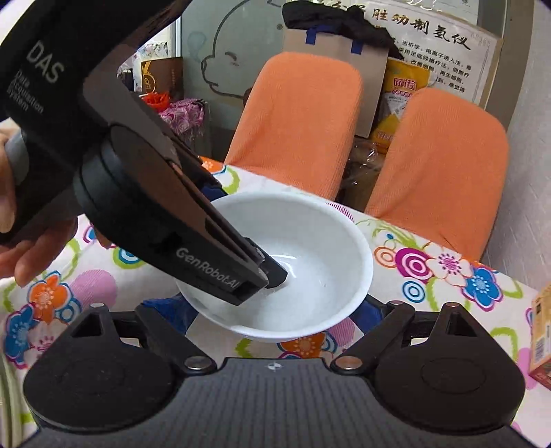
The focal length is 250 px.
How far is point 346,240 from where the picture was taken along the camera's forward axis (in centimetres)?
14.8

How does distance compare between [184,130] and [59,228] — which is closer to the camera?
[59,228]

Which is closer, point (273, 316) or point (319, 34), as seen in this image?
point (273, 316)

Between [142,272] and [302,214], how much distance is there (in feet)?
0.54

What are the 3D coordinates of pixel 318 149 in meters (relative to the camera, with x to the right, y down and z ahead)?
(0.119, -0.211, 0.686)

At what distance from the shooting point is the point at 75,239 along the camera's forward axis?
0.795 feet

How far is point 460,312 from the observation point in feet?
0.24

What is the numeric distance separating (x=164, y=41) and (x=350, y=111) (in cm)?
155.8

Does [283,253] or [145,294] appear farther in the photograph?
[145,294]

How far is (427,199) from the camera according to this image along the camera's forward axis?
627 mm

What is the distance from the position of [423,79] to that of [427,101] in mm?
413

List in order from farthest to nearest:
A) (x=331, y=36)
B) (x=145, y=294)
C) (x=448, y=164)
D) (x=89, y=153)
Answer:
(x=331, y=36), (x=448, y=164), (x=145, y=294), (x=89, y=153)

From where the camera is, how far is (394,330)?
71mm

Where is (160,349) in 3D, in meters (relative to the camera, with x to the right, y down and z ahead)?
(-0.033, 0.035, 0.062)

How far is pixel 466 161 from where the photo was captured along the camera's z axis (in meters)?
0.54

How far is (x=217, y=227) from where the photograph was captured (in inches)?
3.88

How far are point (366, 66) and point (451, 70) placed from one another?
0.40 meters

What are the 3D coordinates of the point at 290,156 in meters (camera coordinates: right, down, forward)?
(0.044, -0.208, 0.754)

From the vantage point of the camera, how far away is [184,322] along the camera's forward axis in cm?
10.6

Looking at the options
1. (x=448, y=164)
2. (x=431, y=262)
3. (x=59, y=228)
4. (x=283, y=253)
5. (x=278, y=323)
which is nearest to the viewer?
(x=59, y=228)

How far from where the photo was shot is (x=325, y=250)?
162mm

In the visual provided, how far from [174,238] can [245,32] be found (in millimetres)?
1458

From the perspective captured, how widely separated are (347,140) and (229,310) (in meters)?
0.62
